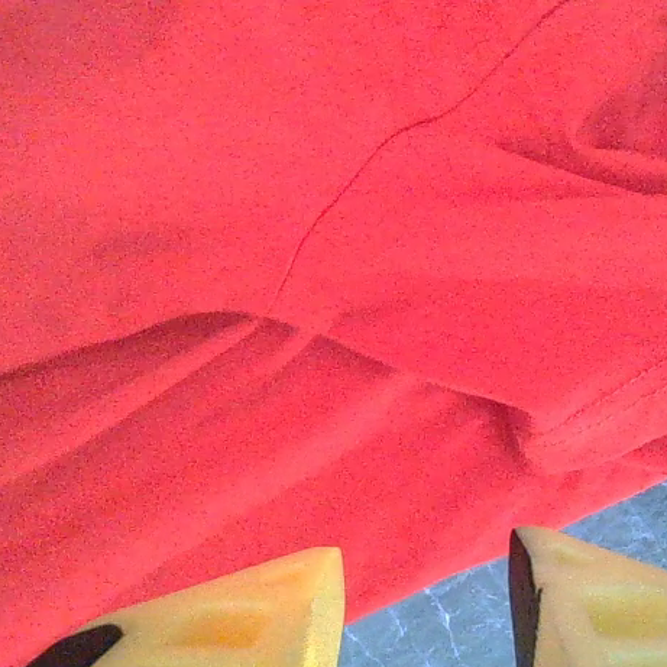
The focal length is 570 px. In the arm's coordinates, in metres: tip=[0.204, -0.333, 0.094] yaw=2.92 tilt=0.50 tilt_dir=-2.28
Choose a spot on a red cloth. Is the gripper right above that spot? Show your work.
Red cloth: at (388, 281)
Going straight down, the gripper lands at: (366, 466)
Error right in the picture ~ 0.004 m
Error up in the picture ~ 0.052 m
Picture right, in the arm's axes = (cos(yaw), sin(yaw)) = (cos(2.92), sin(2.92)) = (-0.976, 0.220)
Picture up, in the arm's axes = (-sin(yaw), cos(yaw)) = (-0.220, -0.976)
Move = error right * picture right + error up * picture up = 0.004 * (-0.976, 0.220) + 0.052 * (-0.220, -0.976) = (-0.015, -0.050) m
Target = tip + move = (0.204, -0.333) + (-0.015, -0.050) = (0.189, -0.383) m
Length of the move = sqrt((-0.015)**2 + (-0.050)**2) = 0.052 m
Lined up (within 0.02 m)? 0.052 >= 0.02, so no
